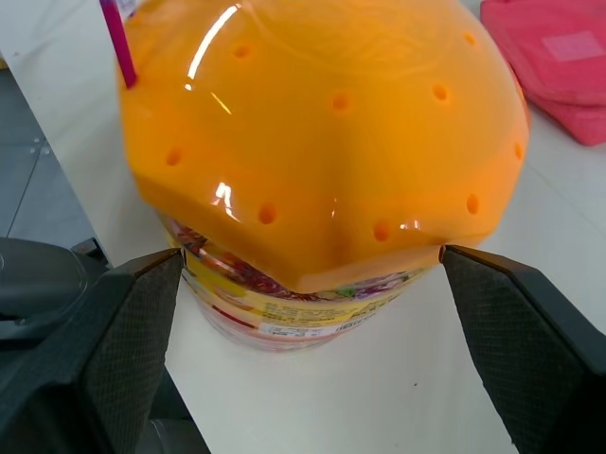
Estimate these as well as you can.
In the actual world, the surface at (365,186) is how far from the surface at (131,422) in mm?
Around 66 millimeters, point to point.
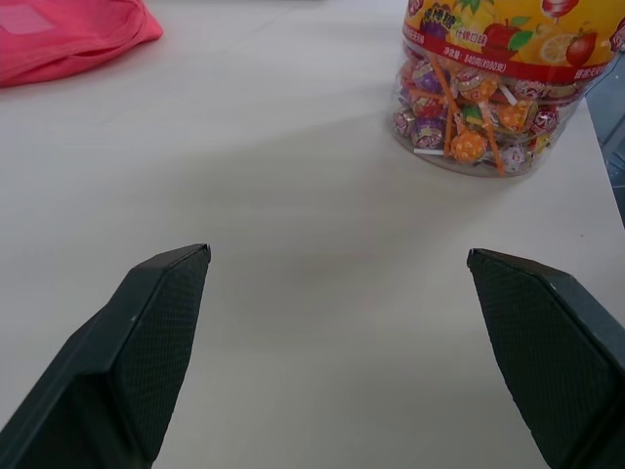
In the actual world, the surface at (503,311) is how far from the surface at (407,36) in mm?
Around 239 millimeters, point to point.
